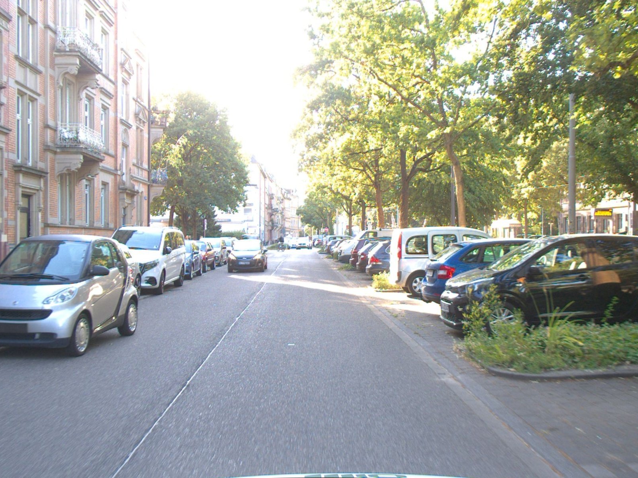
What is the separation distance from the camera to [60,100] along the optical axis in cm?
2627

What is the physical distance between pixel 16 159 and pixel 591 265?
19449mm

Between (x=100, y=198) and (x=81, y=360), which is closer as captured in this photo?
(x=81, y=360)

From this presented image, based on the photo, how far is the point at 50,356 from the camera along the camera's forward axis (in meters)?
8.55

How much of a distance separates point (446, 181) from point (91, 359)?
40414 millimetres

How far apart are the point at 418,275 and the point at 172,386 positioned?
11475 millimetres

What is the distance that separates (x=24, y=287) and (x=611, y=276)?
8.25 metres

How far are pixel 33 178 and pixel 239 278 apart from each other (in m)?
8.27

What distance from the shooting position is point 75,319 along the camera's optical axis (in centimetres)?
832

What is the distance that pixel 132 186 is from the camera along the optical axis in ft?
118

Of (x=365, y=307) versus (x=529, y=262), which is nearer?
(x=529, y=262)

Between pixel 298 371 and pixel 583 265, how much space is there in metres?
5.19

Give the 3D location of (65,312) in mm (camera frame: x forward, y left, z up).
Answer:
(8318, 3270, -901)

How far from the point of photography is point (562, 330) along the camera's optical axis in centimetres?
786

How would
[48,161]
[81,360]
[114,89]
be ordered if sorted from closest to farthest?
[81,360], [48,161], [114,89]

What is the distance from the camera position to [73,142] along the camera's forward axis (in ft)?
83.5

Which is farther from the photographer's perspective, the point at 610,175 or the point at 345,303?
the point at 610,175

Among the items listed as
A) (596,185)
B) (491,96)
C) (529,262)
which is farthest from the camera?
(596,185)

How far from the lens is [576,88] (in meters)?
18.3

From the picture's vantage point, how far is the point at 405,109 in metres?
24.1

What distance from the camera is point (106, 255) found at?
32.0ft

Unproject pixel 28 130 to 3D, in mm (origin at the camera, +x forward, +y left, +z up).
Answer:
(23180, 10446, 3731)

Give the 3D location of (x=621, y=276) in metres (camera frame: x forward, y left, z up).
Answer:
(9.57, -4.51, -0.53)
